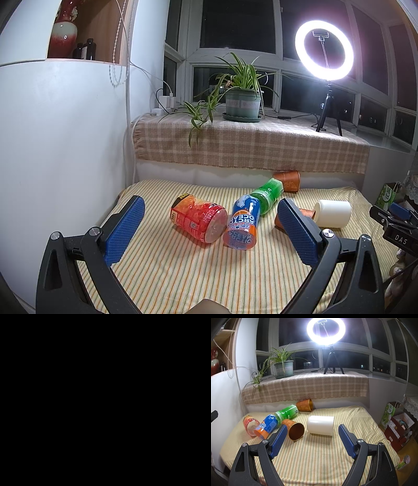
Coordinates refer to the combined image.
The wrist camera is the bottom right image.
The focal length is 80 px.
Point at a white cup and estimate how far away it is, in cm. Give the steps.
Location: (320, 425)
Endpoints: (306, 424), (333, 426)
Size in the image = √((333 - 306)² + (426 - 424)²) = 27 px
Real size ≈ 9.6 cm
Distance from the camera = focal length × real size / size in the image = 80 × 9.6 / 27 = 28.4 cm
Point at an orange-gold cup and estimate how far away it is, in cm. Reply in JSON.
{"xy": [294, 429], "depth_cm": 30.0}
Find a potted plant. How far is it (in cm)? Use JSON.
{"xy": [283, 368], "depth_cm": 41.4}
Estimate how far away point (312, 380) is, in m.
0.421
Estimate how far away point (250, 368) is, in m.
0.544
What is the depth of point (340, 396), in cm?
45.7
